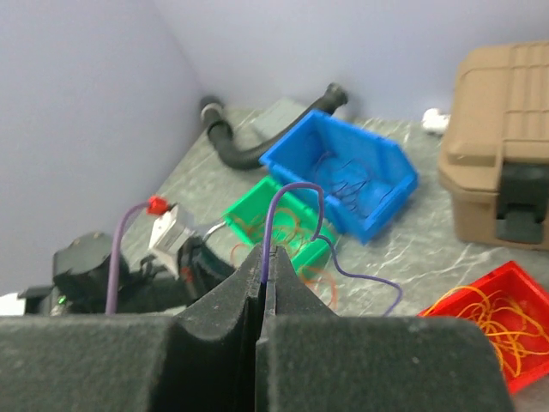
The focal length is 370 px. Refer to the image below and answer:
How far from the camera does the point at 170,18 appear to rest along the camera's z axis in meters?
0.902

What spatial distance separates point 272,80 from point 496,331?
2.278 feet

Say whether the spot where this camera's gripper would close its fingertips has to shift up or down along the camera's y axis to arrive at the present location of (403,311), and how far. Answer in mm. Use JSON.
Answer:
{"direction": "down", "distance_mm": 140}

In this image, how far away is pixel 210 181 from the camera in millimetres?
896

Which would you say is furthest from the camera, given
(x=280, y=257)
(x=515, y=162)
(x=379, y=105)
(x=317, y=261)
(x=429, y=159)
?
(x=379, y=105)

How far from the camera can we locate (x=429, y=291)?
0.556 metres

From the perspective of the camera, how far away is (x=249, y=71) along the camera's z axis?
914mm

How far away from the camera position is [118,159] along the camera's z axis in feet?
2.925

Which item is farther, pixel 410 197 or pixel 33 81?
pixel 33 81

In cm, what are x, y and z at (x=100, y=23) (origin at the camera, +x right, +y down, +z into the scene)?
(-37.2, -39.0, 79.7)

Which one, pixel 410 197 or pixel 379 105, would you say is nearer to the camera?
pixel 410 197

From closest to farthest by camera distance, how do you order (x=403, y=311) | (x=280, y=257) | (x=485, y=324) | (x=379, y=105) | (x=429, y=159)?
(x=280, y=257) < (x=485, y=324) < (x=403, y=311) < (x=429, y=159) < (x=379, y=105)

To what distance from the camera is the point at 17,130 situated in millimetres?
712

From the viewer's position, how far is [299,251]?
2.223 feet

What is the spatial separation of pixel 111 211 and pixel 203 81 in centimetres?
43.2

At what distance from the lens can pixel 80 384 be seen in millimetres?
30

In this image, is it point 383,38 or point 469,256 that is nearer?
point 469,256

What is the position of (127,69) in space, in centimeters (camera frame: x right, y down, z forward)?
(-34.1, -31.5, 86.5)

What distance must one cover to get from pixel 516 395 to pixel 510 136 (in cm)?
31.3

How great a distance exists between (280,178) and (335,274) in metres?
0.198

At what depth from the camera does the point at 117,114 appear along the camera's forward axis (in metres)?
0.867

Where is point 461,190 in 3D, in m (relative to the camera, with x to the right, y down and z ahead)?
(0.224, -0.018, 0.440)

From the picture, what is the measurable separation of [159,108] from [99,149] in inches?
7.53

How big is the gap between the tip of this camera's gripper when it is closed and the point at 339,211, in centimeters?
44.7

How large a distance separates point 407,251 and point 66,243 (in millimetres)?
712

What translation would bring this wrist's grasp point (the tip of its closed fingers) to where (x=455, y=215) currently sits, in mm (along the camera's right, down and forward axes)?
(262, -5, 379)

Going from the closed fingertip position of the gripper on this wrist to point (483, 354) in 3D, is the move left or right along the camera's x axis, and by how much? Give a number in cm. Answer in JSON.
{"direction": "right", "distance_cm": 2.0}
